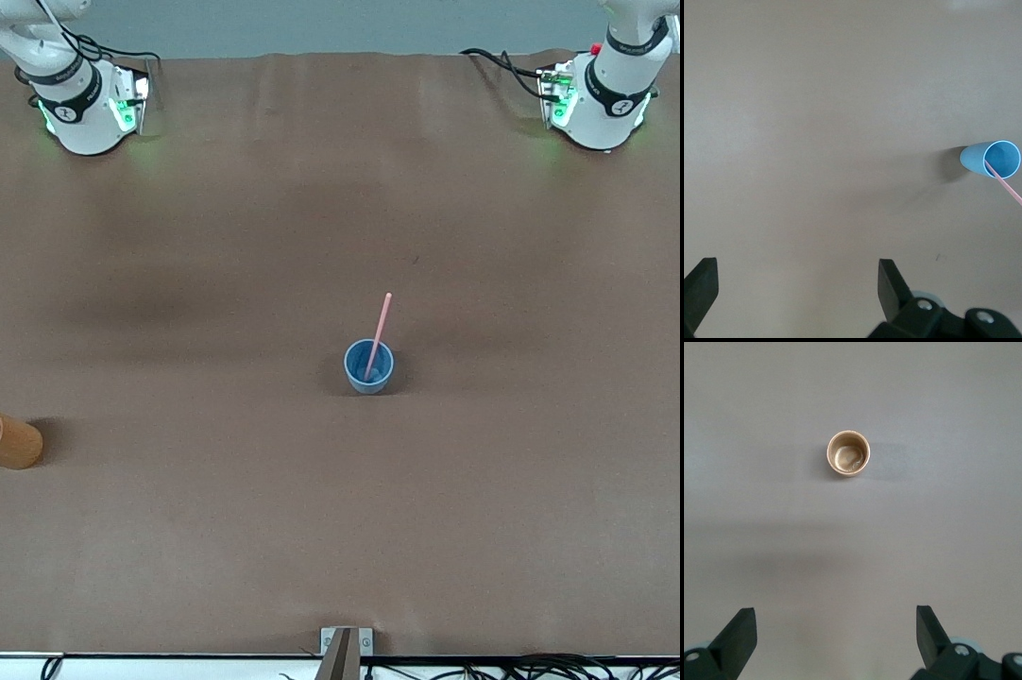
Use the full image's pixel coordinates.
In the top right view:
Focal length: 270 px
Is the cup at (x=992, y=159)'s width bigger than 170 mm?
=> no
